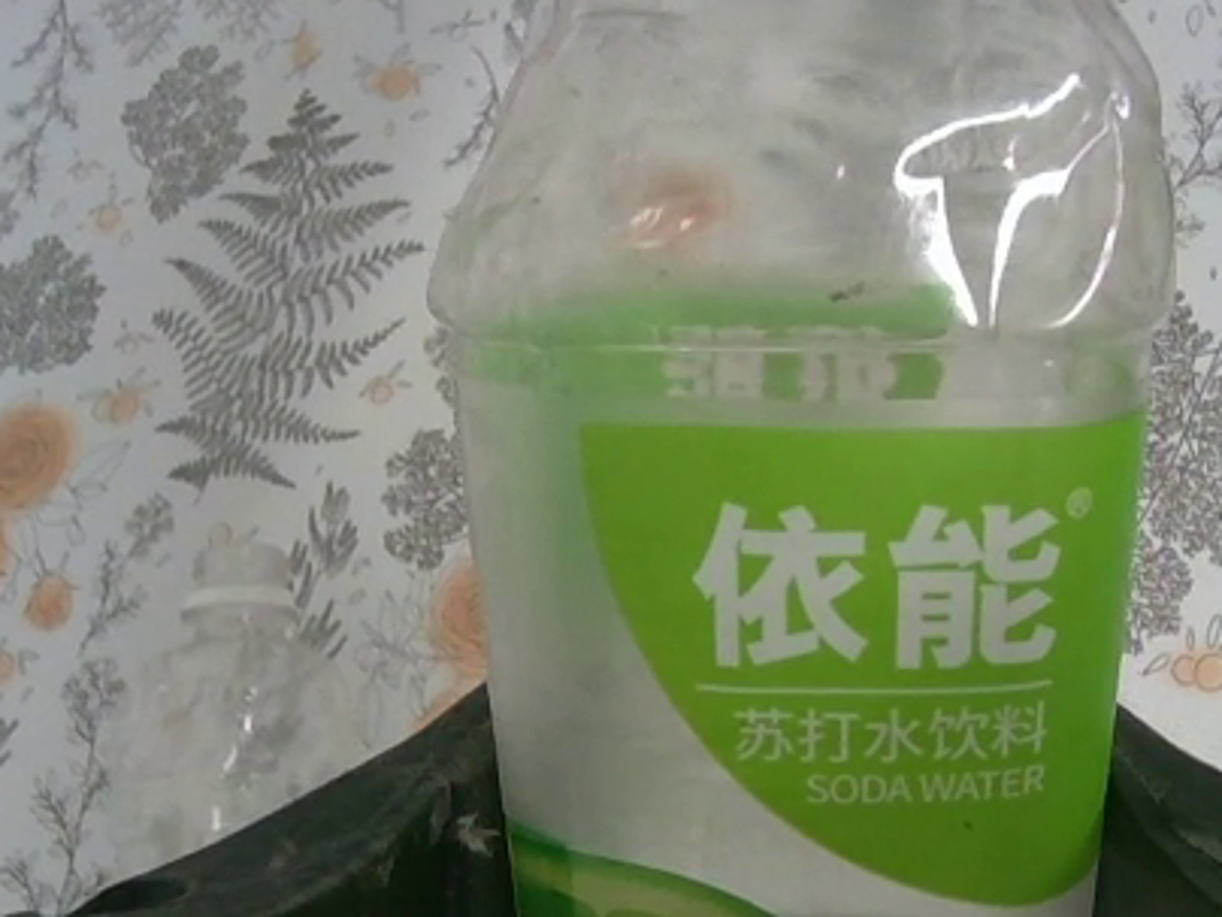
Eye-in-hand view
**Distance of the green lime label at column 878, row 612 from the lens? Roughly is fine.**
3 inches

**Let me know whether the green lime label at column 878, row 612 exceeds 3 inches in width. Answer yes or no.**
no

